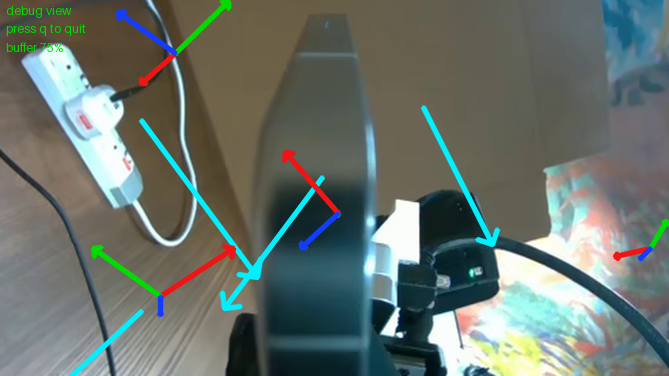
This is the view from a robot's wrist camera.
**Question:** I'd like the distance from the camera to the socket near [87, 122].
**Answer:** approximately 18.9 inches

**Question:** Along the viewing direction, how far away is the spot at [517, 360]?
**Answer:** approximately 97.6 inches

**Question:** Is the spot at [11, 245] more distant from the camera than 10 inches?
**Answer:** yes

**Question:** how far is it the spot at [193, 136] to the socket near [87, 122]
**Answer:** approximately 13.0 inches

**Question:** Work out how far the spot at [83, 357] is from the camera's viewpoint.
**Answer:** approximately 18.0 inches

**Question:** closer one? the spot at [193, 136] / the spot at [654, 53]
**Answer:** the spot at [193, 136]

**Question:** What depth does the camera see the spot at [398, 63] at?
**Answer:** approximately 32.6 inches

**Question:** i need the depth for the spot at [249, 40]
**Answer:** approximately 33.2 inches

